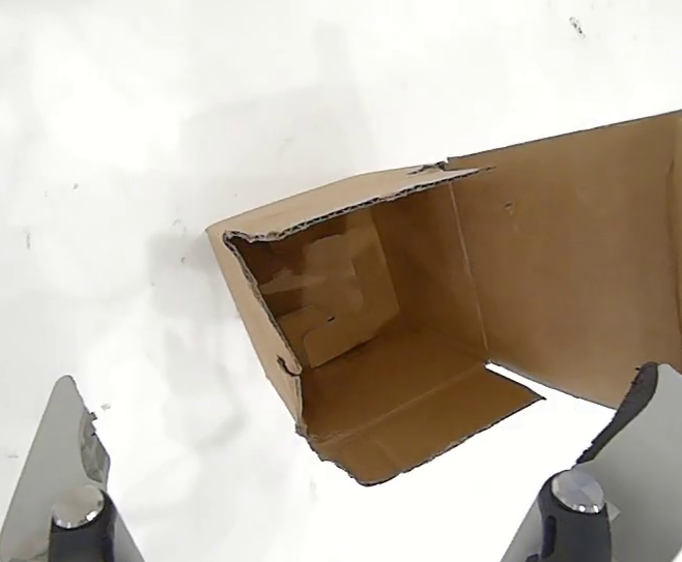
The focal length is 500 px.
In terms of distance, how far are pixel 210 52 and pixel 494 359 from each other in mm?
177

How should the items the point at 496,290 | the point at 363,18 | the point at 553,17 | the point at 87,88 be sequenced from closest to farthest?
the point at 496,290 < the point at 87,88 < the point at 363,18 < the point at 553,17

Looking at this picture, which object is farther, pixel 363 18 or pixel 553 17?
pixel 553 17

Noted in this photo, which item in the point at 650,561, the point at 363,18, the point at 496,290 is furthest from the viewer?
the point at 363,18

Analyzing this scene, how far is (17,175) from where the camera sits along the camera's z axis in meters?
0.210

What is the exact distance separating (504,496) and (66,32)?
34.0 cm

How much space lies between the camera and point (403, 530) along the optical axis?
0.953 ft

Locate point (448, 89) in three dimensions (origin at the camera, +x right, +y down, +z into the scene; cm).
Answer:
(5.0, -9.5, 25.9)

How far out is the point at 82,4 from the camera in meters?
0.210

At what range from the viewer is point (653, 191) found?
0.115 m

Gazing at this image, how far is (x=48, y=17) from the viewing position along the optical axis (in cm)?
20.7

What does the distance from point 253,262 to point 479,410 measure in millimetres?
123

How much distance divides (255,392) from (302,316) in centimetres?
4.8

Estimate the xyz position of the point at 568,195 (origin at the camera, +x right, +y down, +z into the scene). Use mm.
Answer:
(60, -23, 138)

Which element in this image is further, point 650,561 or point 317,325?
point 317,325

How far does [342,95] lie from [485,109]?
0.077 meters

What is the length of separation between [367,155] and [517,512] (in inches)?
9.88

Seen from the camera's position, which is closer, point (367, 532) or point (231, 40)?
point (231, 40)

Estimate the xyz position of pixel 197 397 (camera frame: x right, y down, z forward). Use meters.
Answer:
(-0.076, 0.060, 0.243)

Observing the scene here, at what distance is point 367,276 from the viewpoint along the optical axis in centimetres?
24.9

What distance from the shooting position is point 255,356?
0.816 feet

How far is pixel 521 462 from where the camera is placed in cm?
31.0

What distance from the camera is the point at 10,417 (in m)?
0.219
